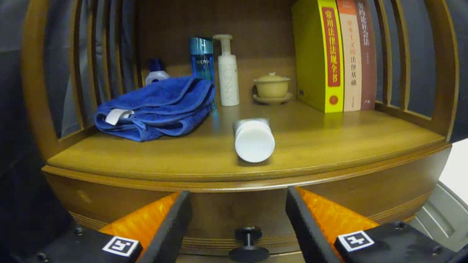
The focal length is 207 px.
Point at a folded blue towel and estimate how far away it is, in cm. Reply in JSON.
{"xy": [156, 108], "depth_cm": 27.0}
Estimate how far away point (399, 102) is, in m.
0.27
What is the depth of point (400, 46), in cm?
24.1
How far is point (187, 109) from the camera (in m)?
0.28
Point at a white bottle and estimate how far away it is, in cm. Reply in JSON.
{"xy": [253, 140], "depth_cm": 18.2}
